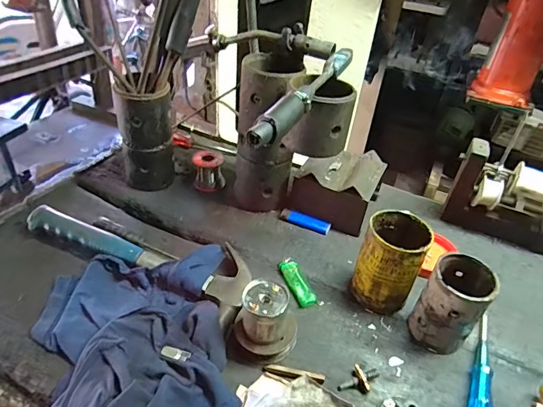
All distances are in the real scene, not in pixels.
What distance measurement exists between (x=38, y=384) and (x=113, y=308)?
0.344 ft

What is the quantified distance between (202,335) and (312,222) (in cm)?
26.2

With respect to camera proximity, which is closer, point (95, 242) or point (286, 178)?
point (95, 242)

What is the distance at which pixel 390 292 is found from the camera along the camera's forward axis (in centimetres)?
50.9

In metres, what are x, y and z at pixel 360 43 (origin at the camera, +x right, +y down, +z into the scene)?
(0.172, -0.310, 0.795)

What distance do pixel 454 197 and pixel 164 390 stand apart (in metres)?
0.511

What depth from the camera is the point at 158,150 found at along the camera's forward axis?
654 millimetres

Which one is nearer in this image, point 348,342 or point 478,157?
point 348,342

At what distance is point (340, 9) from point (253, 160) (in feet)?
1.228

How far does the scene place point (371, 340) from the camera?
1.639 feet

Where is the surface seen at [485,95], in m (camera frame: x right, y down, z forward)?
(0.443, -0.225, 0.848)

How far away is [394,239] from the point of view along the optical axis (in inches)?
21.14

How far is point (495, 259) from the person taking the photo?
0.641 m

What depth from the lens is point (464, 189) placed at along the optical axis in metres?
0.649

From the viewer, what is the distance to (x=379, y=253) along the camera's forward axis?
0.481 metres

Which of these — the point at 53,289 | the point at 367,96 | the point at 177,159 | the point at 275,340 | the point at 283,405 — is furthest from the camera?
the point at 367,96

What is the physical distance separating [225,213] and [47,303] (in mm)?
277

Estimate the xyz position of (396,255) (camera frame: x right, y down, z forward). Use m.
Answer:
(0.143, 0.060, 0.468)

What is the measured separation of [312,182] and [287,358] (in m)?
0.268

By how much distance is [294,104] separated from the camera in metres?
0.435

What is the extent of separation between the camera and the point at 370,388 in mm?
448

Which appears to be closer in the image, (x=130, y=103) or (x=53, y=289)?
(x=53, y=289)

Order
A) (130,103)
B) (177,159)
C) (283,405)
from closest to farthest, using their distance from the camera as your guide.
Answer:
1. (283,405)
2. (130,103)
3. (177,159)
